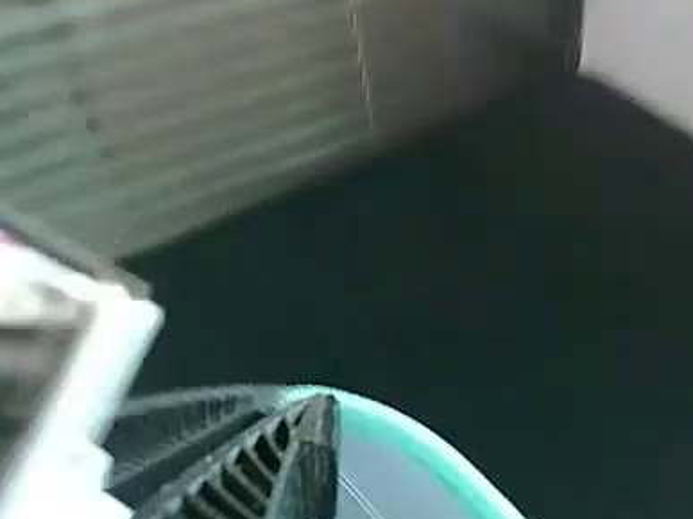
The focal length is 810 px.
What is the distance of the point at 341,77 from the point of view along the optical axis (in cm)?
69.4

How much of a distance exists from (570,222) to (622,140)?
0.123 meters

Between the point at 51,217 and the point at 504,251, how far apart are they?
358 mm

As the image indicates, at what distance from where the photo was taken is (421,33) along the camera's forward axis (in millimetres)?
707

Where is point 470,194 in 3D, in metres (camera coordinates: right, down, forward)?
(0.107, -0.057, 0.703)

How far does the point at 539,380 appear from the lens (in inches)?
21.60

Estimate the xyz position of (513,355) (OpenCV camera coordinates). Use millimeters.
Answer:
(118, 68, 568)

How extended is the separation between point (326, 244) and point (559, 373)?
0.224m

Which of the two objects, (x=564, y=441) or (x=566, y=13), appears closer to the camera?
(x=564, y=441)

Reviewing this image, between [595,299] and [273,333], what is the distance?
24.1cm

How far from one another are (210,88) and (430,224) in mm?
209

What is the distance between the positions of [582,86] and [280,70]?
1.048 feet

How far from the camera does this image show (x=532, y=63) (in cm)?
77.9

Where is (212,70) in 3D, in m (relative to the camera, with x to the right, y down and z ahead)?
(-0.104, -0.147, 0.641)

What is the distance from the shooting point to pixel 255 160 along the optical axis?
0.699 meters

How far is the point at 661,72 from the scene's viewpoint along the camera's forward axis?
70.3 centimetres

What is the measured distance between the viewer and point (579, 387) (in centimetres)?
53.9

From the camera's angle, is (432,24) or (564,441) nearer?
(564,441)

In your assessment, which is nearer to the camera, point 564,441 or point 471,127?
point 564,441

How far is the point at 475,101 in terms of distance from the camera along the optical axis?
2.533 feet

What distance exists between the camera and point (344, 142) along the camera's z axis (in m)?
0.730
